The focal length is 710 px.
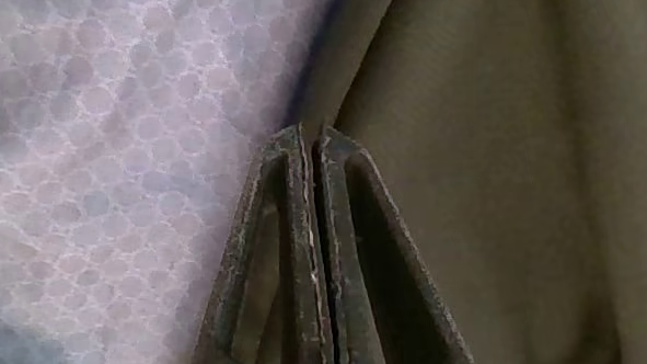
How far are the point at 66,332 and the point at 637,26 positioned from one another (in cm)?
15.3

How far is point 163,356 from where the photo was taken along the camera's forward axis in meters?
0.187

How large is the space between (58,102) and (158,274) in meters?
0.052

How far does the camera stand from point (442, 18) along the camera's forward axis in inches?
6.39

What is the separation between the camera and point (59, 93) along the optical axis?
144 millimetres

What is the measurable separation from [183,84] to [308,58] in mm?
33

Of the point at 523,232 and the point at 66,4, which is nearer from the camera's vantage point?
the point at 66,4

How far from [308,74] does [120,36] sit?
1.88 inches

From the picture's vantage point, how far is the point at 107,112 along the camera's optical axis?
0.149 m

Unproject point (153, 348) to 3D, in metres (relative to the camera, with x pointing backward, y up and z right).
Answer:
(-0.185, -0.044, -0.045)

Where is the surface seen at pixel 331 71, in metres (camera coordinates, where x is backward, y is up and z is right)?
(-0.162, 0.025, 0.001)

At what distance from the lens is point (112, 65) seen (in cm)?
14.6

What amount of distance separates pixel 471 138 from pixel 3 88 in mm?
111

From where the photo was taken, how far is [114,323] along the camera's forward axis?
0.575 ft

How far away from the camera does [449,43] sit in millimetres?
167

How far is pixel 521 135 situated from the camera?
0.188 metres

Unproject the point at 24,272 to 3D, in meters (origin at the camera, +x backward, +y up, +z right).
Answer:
(-0.158, -0.021, -0.069)

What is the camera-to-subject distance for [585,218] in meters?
0.204

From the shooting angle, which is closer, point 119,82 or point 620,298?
point 119,82

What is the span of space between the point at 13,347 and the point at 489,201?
5.06 inches
